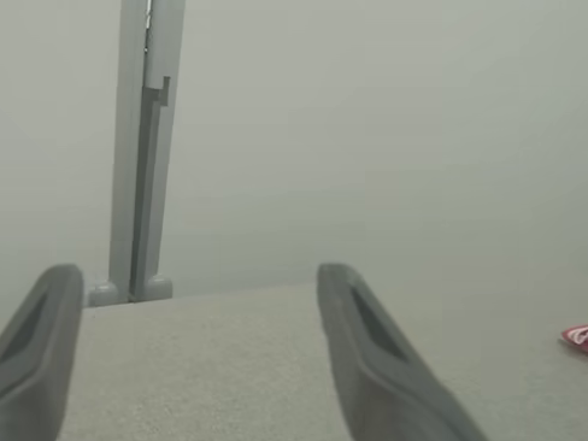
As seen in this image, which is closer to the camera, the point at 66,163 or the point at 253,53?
the point at 66,163

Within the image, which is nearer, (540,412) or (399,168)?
(540,412)

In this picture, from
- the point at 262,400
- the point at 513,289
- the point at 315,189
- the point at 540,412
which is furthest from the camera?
the point at 315,189

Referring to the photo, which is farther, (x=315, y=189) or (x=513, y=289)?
(x=315, y=189)

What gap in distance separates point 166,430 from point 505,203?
0.844 meters

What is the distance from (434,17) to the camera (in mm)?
818

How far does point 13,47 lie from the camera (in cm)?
55.9

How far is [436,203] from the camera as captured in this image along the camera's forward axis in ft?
3.102

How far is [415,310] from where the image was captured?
1.638 feet

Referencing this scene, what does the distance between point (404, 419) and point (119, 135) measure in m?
0.627

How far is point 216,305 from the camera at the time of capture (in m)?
0.449

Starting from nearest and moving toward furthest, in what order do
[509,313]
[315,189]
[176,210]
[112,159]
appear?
[509,313] → [112,159] → [176,210] → [315,189]

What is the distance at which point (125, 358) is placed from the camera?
357 mm

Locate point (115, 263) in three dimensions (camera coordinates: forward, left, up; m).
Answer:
(0.703, 0.219, -0.053)

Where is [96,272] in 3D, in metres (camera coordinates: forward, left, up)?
(0.690, 0.238, -0.064)

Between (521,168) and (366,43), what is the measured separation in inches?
15.07

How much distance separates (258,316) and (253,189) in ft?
1.154

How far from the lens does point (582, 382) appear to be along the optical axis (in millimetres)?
432

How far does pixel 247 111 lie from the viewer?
0.731 metres

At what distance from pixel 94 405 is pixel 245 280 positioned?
516mm

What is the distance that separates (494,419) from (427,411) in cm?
32.1

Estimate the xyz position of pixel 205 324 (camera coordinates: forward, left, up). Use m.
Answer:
(0.418, 0.063, -0.075)

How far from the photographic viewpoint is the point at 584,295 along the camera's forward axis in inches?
23.96
